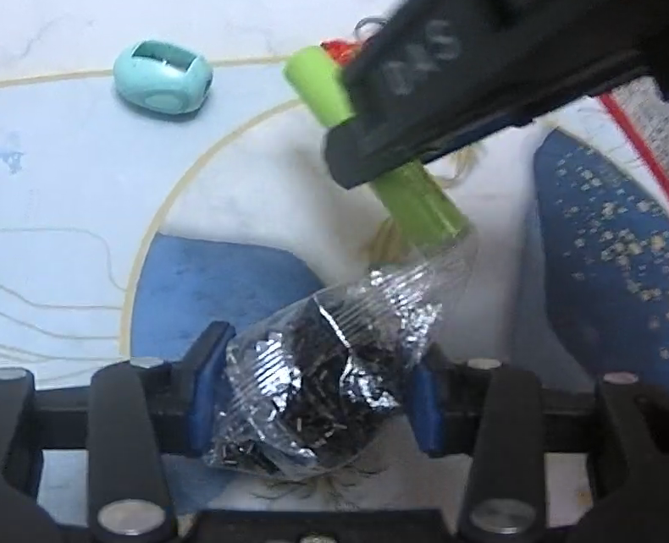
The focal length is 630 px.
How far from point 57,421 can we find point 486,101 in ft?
0.29

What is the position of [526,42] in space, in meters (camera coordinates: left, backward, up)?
(-0.026, -0.078, 0.030)

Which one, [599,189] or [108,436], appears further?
[599,189]

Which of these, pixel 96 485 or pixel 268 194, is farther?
pixel 268 194

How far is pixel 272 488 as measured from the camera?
0.17m

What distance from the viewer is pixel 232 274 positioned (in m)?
0.20

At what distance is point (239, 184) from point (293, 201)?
2.1 centimetres

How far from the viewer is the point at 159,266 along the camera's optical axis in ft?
0.66

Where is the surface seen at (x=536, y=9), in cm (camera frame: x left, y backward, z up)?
(-2.7, -7.5, 3.4)

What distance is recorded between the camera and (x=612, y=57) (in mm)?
95

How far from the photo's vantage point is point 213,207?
21.8 centimetres

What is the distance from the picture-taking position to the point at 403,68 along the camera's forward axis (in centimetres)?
10.0

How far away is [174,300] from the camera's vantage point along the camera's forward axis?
19.6 cm

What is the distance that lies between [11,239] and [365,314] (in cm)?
12.9

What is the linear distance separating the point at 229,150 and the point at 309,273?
0.06 metres

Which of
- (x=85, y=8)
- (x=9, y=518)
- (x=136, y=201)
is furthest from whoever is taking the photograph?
(x=85, y=8)

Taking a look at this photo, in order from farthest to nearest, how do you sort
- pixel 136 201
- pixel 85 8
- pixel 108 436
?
pixel 85 8 → pixel 136 201 → pixel 108 436

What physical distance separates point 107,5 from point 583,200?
0.24 meters

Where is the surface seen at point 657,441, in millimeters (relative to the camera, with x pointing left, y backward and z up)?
(-51, -88, -28)

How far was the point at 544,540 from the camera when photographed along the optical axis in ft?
0.20

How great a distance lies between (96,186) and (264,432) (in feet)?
0.41

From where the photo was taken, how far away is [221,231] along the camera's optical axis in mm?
213

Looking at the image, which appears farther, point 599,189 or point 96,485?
point 599,189
